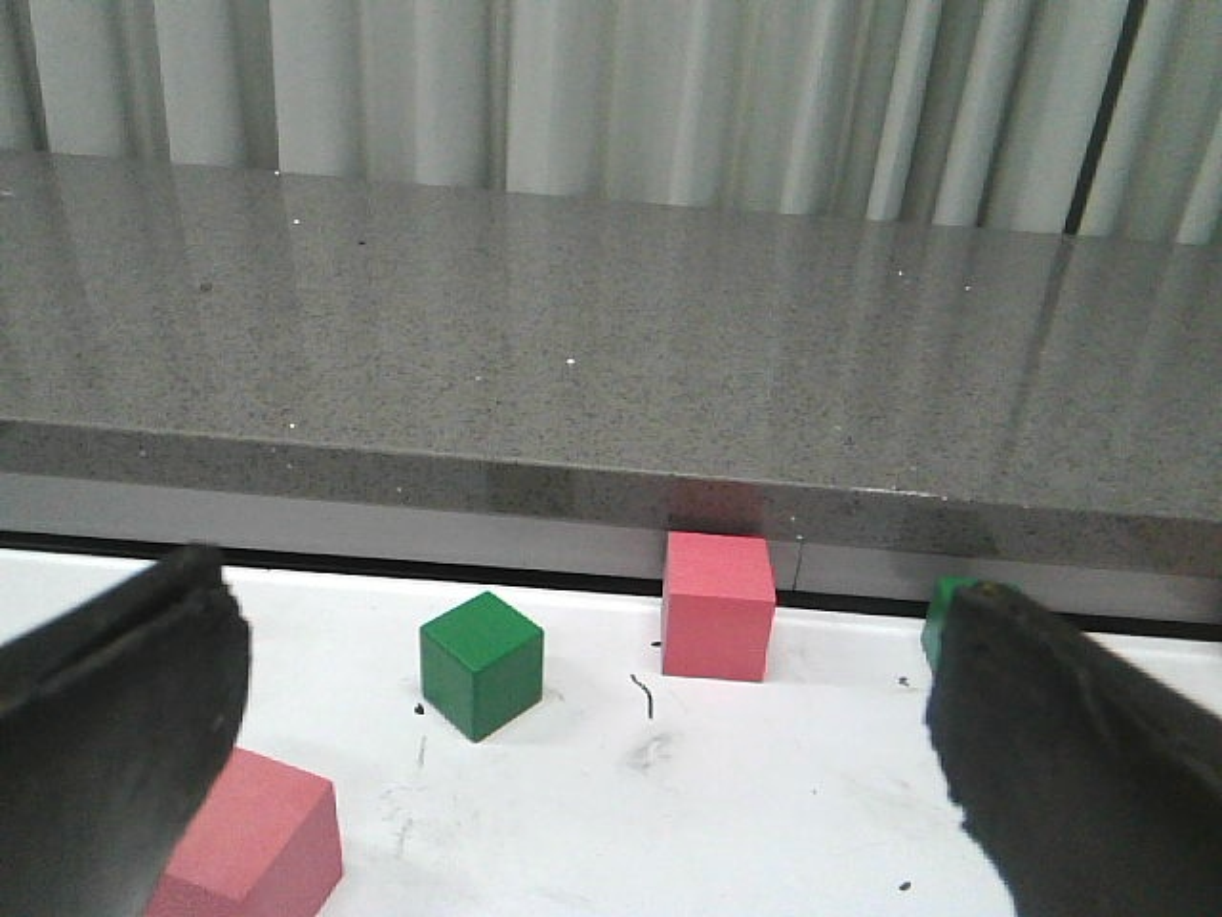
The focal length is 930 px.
<question>Answer false or true: the dark green cube @ <482, 650> is to the left of the large pink cube @ <718, 591>.</question>
<answer>true</answer>
<question>Would nudging the dark green cube @ <482, 650> leftward in the camera's view give it more room from the large pink cube @ <718, 591>?</question>
<answer>yes</answer>
